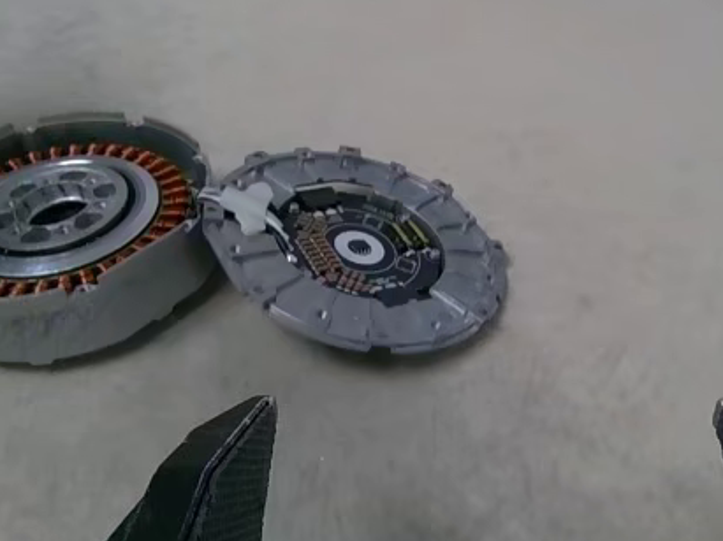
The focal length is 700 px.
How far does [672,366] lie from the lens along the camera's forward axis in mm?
171

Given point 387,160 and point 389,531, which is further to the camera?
point 387,160

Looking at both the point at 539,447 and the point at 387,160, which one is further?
the point at 387,160

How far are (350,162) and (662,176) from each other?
109 millimetres

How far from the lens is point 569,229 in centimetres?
21.6

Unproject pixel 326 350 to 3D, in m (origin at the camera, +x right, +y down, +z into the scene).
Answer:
(-0.009, 0.021, 0.181)

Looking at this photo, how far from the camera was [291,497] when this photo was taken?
0.488 ft

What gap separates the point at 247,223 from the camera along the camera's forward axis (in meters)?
0.18

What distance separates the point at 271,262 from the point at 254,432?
0.09m

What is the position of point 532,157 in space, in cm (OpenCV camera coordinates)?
(6.1, -4.0, 24.7)

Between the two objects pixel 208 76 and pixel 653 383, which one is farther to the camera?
pixel 208 76

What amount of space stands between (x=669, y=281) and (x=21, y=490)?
17.4 cm

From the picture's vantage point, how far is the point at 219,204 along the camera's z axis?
18.9 cm

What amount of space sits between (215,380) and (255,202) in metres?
0.05

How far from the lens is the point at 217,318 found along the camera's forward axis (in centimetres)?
19.2

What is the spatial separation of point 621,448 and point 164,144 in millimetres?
160

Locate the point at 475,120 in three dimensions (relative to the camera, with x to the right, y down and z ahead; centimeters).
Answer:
(4.4, -5.7, 26.6)

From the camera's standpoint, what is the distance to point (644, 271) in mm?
199

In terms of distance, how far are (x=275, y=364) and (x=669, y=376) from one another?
0.10 m

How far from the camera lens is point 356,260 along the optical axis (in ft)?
0.62

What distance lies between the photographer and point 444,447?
0.16 metres
